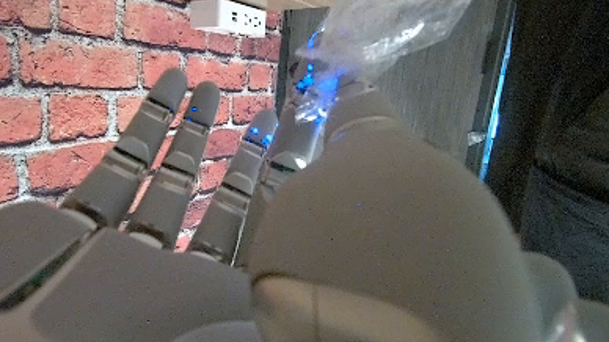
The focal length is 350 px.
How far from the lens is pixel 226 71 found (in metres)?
0.733

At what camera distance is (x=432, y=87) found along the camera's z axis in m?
1.705

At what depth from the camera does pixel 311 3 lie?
24.54 inches

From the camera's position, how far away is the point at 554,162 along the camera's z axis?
995 mm

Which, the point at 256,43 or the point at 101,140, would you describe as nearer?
the point at 101,140

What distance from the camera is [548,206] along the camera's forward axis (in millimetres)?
1012

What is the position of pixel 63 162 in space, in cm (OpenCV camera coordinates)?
(-34.6, -1.2, 44.4)

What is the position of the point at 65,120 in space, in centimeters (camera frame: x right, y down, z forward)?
(-33.8, -6.7, 43.7)

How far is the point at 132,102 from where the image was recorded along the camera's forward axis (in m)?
0.534

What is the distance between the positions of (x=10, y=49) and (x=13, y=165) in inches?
5.30

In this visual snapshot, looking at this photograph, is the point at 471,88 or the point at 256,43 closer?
the point at 256,43

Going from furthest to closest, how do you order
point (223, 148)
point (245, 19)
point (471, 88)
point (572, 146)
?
point (471, 88) → point (572, 146) → point (223, 148) → point (245, 19)

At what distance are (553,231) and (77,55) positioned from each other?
1.103m

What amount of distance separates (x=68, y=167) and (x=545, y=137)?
44.10 inches

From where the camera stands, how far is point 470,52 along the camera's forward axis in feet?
5.359

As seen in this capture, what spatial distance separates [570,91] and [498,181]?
649 millimetres

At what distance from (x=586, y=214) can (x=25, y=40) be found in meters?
1.135

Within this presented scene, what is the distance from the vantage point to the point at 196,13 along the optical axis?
1.916 ft

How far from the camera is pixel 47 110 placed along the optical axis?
414mm

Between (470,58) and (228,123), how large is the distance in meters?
1.252

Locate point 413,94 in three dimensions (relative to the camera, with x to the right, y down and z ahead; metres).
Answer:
(0.474, -0.323, 1.736)

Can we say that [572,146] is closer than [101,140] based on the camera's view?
No

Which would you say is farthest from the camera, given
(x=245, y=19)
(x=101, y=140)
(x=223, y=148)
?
(x=223, y=148)
